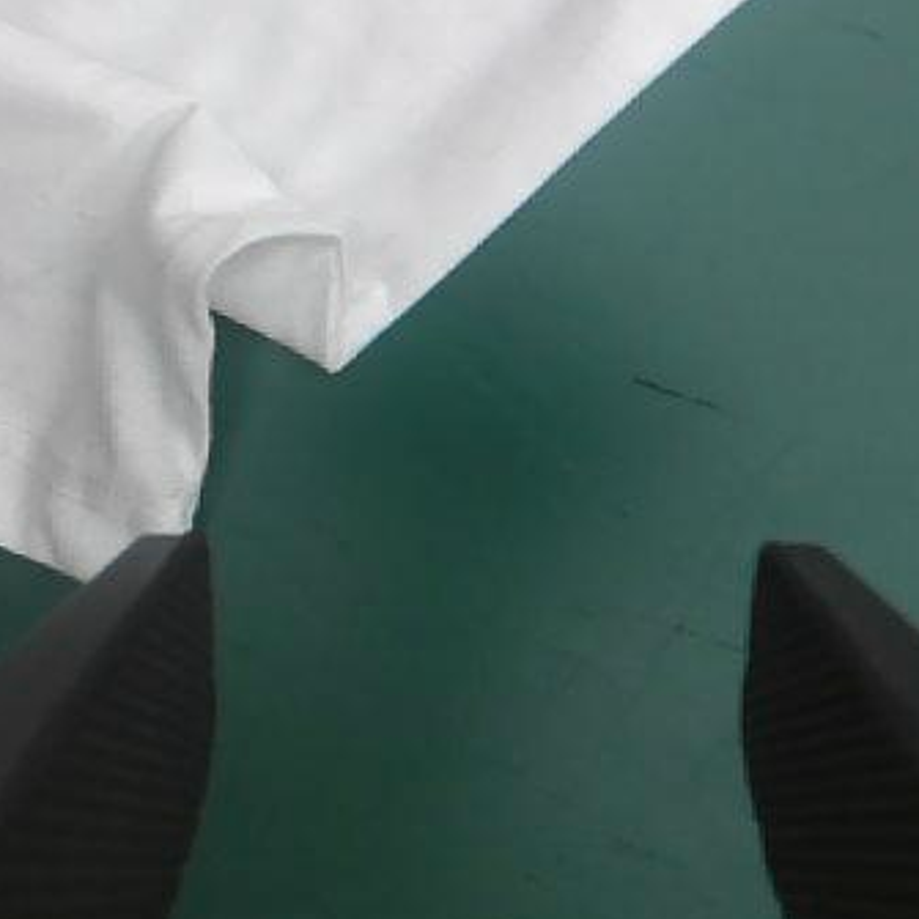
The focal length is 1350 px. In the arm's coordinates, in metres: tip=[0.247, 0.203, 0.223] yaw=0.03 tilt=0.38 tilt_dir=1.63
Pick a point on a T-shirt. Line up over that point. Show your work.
T-shirt: pixel (45, 26)
Spot straight below the gripper: (476, 455)
Gap right in the image ≈ -0.085 m
Gap up in the image ≈ 0.081 m
Image right, in the arm's axes = (cos(yaw), sin(yaw)) = (cos(0.03), sin(0.03)) = (1.000, 0.030)
Image up, in the arm's axes = (-sin(yaw), cos(yaw)) = (-0.030, 1.000)
Move = gap right × image right + gap up × image up = -0.085 × (1.000, 0.030) + 0.081 × (-0.030, 1.000) = (-0.087, 0.078) m
New position = tip + move = (0.247, 0.203) + (-0.087, 0.078) = (0.160, 0.281) m
Distance to move = √((-0.087)² + 0.078²) = 0.117 m
Lined up before moving (within 0.02 m)? 0.117 ≥ 0.02, so no
